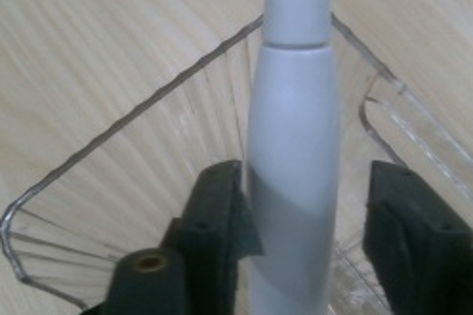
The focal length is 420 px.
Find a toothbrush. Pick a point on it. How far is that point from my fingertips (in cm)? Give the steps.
Where the fingertips would meet: at (299, 190), depth ≈ 11.2 cm
Toothbrush: at (292, 132), depth ≈ 7.8 cm
Forward = object depth − fingertip depth = 7.8 − 11.2 = -3.4 cm
Right of the fingertips ≈ -0.4 cm
Down from the fingertips ≈ -1.3 cm
Distance = √(forward² + right² + down²) = √((-3.4)² + (-0.4)² + (-1.3)²) = 3.7 cm
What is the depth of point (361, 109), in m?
0.218
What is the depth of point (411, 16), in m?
0.236
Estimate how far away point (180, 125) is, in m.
0.212
